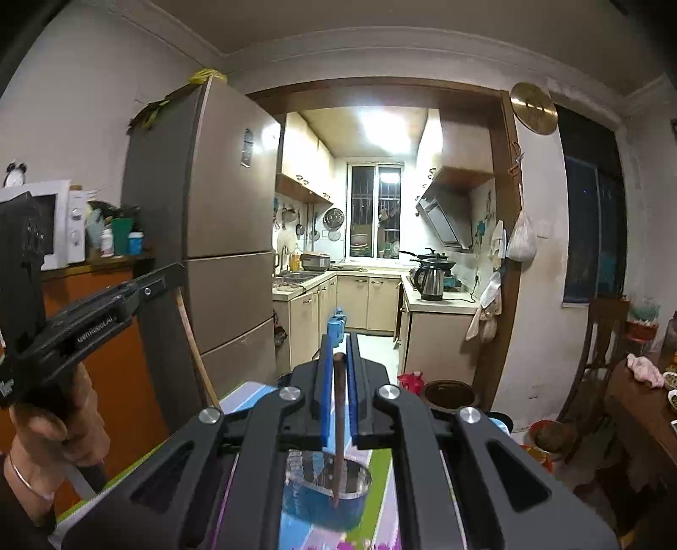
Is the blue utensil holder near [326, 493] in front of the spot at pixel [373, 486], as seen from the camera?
yes
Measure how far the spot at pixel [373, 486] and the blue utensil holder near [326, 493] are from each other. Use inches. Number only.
7.6
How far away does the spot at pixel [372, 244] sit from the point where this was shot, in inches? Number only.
141.5
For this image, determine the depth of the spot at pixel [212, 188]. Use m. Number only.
0.827
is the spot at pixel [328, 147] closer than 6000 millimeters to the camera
yes
